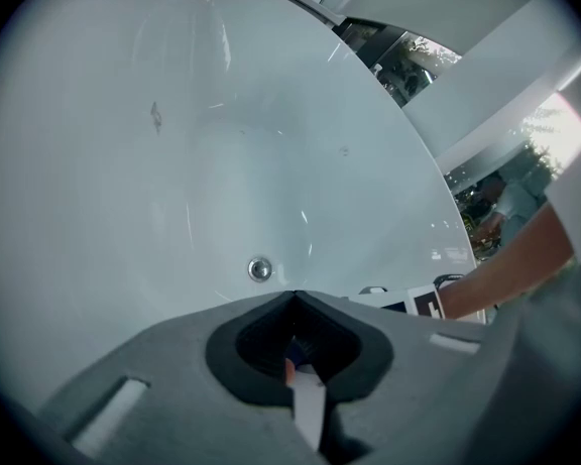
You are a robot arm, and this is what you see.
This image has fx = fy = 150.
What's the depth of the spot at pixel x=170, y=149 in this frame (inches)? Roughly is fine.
The estimated depth of the spot at pixel x=170, y=149 from the camera is 14 in.
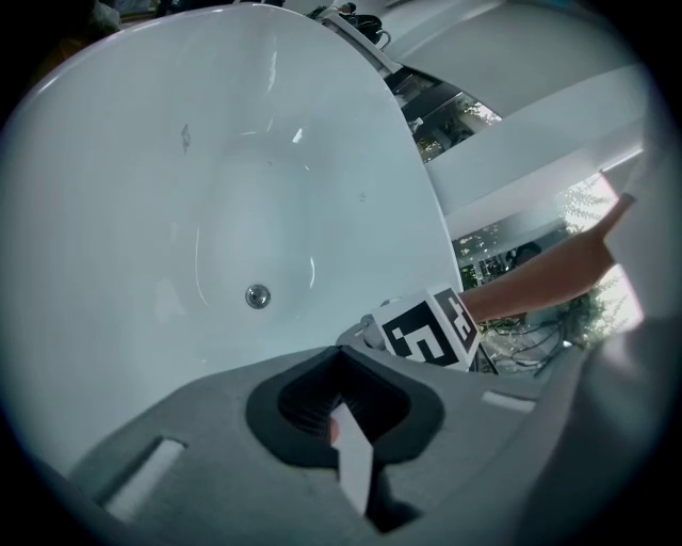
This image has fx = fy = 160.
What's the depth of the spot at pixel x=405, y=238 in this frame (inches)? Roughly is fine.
The estimated depth of the spot at pixel x=405, y=238 from the camera is 15 in.
